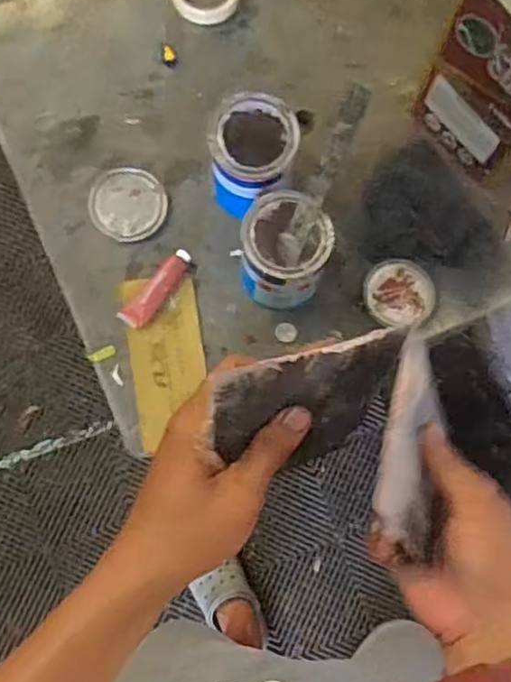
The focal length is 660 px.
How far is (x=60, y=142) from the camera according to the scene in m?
0.915

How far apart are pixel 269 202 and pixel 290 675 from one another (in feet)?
1.763

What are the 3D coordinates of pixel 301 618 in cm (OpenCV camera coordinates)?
(10.2, 61.0, 138.2)

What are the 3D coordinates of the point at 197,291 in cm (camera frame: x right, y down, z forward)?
(-7.7, -6.2, 89.7)

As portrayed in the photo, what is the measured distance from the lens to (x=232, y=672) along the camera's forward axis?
651mm

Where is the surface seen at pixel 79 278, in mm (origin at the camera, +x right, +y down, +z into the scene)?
(-228, -77, 884)

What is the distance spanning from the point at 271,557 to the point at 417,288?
0.775m

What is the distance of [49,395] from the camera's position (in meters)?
1.489

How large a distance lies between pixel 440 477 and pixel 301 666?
402mm

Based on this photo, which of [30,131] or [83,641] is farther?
[30,131]

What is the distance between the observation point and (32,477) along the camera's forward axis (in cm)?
146.4

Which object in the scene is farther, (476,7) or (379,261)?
(379,261)

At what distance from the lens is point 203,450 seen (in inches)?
14.10

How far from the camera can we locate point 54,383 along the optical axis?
1.493m

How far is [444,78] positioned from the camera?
33.70 inches

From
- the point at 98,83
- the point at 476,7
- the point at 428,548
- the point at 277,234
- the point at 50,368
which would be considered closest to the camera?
the point at 428,548

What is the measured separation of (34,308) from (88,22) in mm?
698

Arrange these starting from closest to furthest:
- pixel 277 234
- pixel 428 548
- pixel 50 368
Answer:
pixel 428 548 → pixel 277 234 → pixel 50 368

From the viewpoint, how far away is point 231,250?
35.18 inches

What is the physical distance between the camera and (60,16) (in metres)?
0.974

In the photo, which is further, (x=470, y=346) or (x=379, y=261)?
(x=470, y=346)

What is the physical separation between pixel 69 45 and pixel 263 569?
1033 millimetres

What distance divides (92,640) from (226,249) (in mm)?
632
